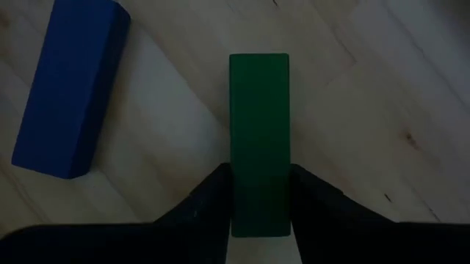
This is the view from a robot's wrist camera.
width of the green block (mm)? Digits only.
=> 23
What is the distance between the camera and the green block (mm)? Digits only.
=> 91
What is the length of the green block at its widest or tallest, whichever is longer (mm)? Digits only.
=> 71
